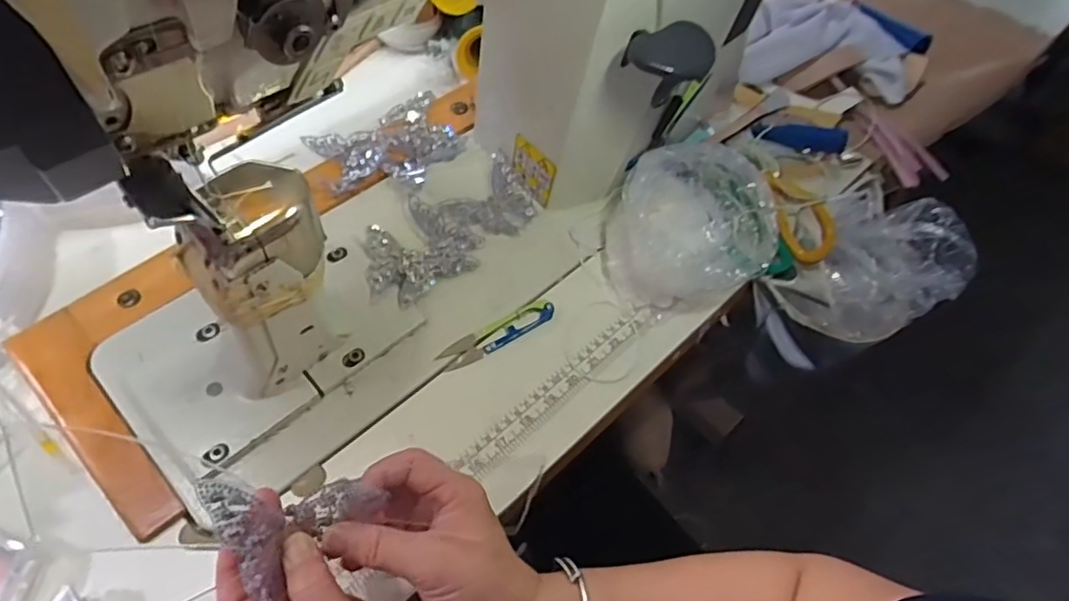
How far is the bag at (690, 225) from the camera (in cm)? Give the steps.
Edges: (603, 225), (778, 226)
True size: about 14.9 cm
Apparent size = sqrt((778 - 603)^2 + (226 - 225)^2) = 175 px
Focal length: about 630 px
Distance = focal length * true size / apparent size = 630 * 14.9 / 175 = 53.6 cm
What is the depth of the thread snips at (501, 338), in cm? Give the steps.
Edges: (448, 362), (554, 306)
True size: about 9.9 cm
Apparent size = sqrt((554 - 448)^2 + (362 - 306)^2) = 120 px
Distance = focal length * true size / apparent size = 630 * 9.9 / 120 = 52.0 cm
